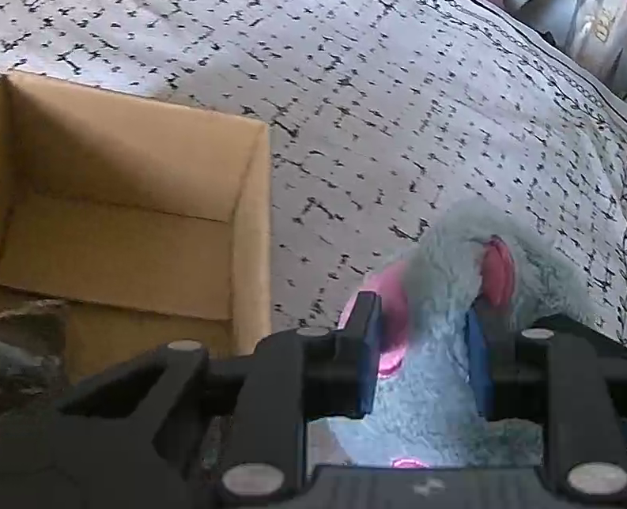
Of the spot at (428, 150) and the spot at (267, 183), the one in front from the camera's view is the spot at (267, 183).
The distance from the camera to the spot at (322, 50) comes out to 51.5 centimetres.
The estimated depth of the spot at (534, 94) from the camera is 61.1 centimetres.
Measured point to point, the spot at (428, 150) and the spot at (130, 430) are 43.6 centimetres apart.
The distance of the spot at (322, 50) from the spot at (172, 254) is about 26.7 centimetres.
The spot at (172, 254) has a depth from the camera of 34.6 centimetres.
